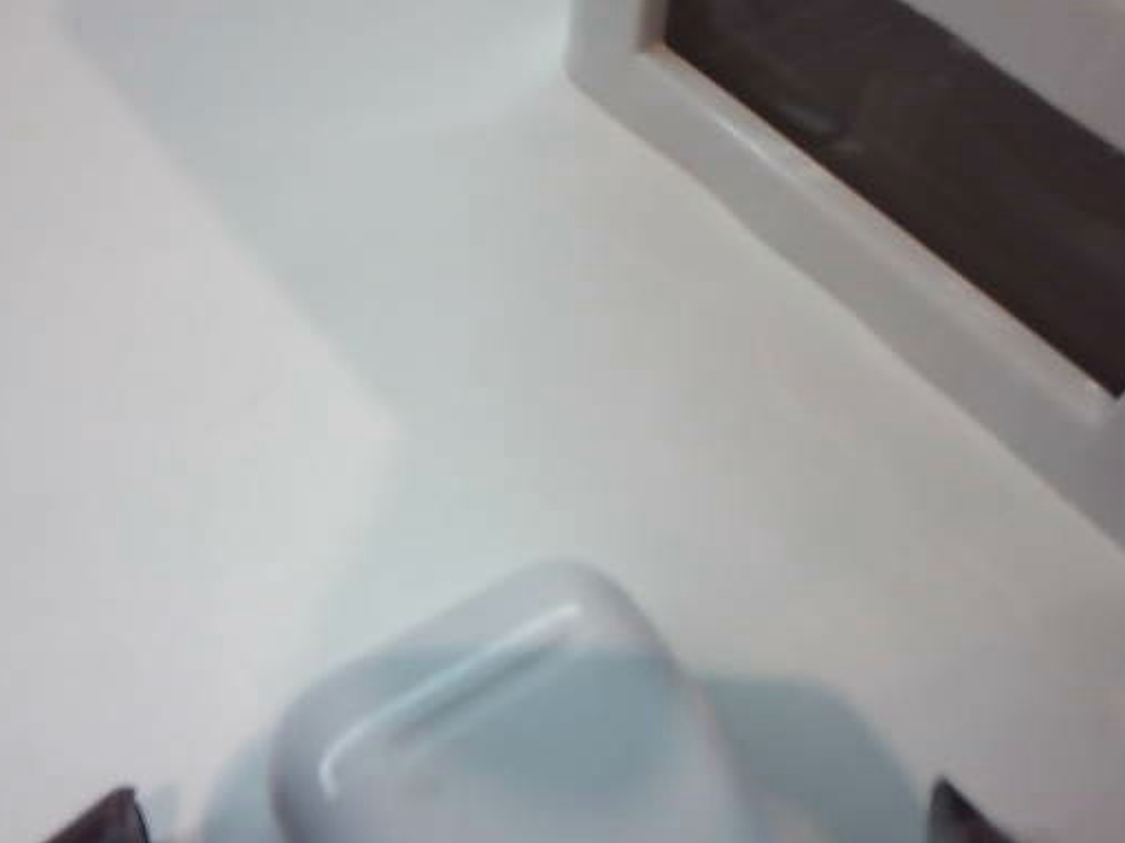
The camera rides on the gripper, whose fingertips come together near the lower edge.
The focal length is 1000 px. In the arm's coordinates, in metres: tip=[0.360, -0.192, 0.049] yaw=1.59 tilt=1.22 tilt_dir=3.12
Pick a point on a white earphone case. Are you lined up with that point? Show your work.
White earphone case: pixel (542, 775)
Going straight down, the gripper lands at: (530, 825)
Error right in the image ~ 0.001 m
Error up in the image ~ 0.002 m
Image right, in the arm's axes = (cos(yaw), sin(yaw)) = (cos(1.59), sin(1.59)) = (-0.019, 1.000)
Image up, in the arm's axes = (-sin(yaw), cos(yaw)) = (-1.000, -0.019)
Move = error right * image right + error up * image up = 0.001 * (-0.019, 1.000) + 0.002 * (-1.000, -0.019) = (-0.002, 0.001) m
Target = tip + move = (0.360, -0.192) + (-0.002, 0.001) = (0.358, -0.191) m
Distance to move = sqrt((-0.002)**2 + 0.001**2) = 0.002 m
Lined up (within 0.02 m)? 0.002 < 0.02, so yes
